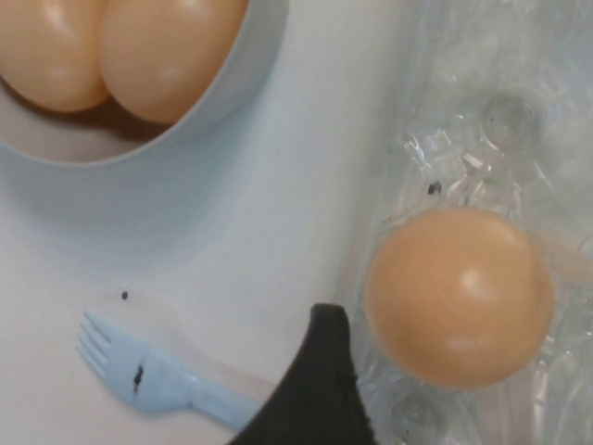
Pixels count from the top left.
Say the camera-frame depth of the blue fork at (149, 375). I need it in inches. 8.4 inches
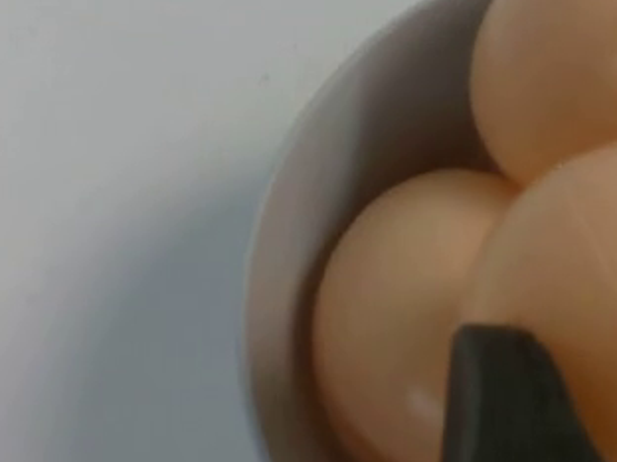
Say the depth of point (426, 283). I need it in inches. 7.9 inches
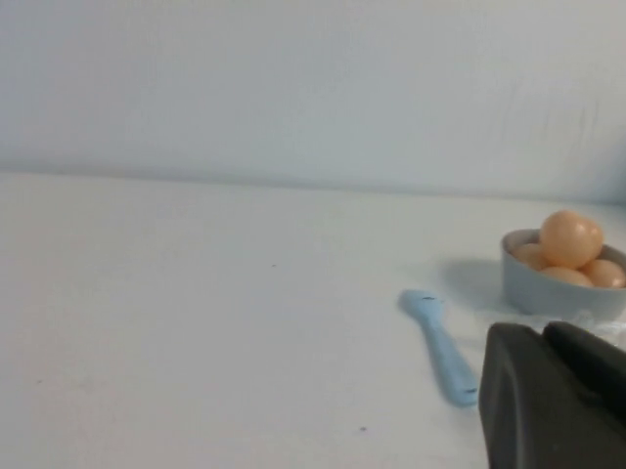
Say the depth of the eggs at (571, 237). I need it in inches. 20.2 inches
